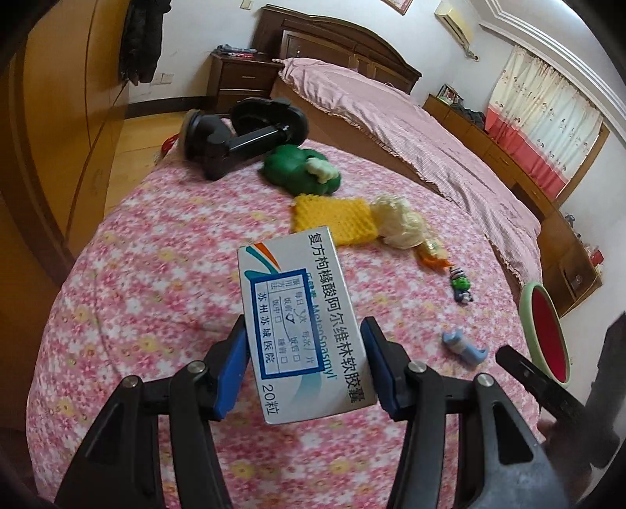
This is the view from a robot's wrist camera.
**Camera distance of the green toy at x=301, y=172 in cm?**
24.8

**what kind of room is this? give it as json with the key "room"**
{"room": "bedroom"}

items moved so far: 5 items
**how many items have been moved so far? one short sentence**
5 items have been moved so far.

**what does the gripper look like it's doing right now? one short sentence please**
it seems to be gripping a small box and picking it up or moving it.

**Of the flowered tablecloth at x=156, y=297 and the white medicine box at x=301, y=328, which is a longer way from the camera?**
flowered tablecloth

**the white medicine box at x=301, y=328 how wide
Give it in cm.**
4.8

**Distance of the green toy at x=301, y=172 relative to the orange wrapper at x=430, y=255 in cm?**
17.1

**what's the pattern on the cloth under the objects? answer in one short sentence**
it has a pink and white floral pattern.

